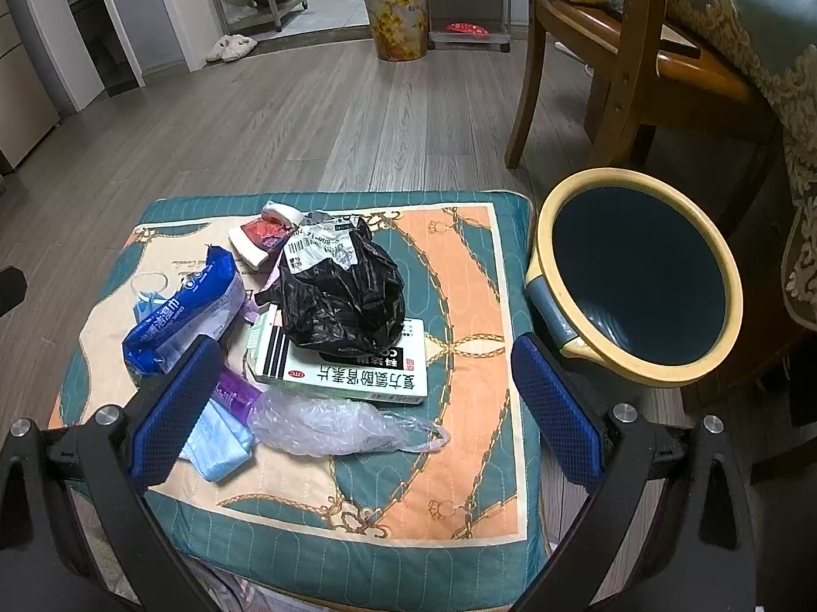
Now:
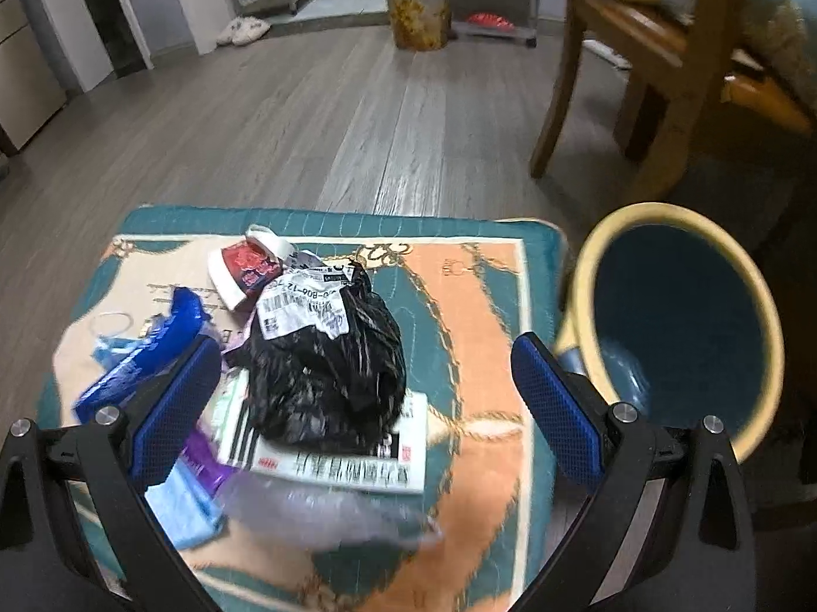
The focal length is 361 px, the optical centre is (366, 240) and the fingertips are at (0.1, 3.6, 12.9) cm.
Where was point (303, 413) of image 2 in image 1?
[325, 324]
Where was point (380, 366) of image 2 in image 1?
[385, 281]
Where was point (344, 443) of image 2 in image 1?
[360, 347]
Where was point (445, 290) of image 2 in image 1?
[431, 244]
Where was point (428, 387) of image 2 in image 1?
[423, 318]
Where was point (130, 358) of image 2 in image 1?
[176, 298]
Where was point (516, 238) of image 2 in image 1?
[487, 202]
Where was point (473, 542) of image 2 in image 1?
[475, 447]
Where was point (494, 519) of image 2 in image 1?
[491, 425]
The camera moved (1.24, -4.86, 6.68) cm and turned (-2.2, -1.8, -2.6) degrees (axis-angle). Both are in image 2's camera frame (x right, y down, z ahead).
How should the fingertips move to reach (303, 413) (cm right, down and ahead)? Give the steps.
Same point in image 1: (325, 324)
Lens distortion: too large to triangulate
Estimated depth ≈ 18.3 cm
Right of the camera ≈ -3.5 cm
Down from the camera ≈ 9.6 cm
From the fingertips = (right, down, depth) - fingertips = (-3.5, 9.6, 18.3) - (0.1, 3.6, 12.9) = (-3.6, 6.0, 5.4) cm
Between the fingers? no
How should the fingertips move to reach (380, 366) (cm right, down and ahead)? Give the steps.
Same point in image 1: (385, 281)
Lens distortion: small
Corrected for the turn = (385, 281) rotated by (2.2, 1.8, 2.6) degrees = (395, 268)
Parallax in y = 268 - 366 = -98 px
Pixels from centre = 268 - 240 = 28 px
Depth = (focal length * move down - pixels from centre * move ahead) / parallax = (361 * (-4.86) - 28 * 6.68) / (-98) = (-1754.46 - 187.04) / (-98) = -1941.5 / (-98) = 19.8 cm
Right of the camera ≈ 0.8 cm
Down from the camera ≈ 7.2 cm
From the fingertips = (right, down, depth) - fingertips = (0.8, 7.2, 19.8) - (0.1, 3.6, 12.9) = (0.7, 3.6, 6.9) cm
Between the fingers? no
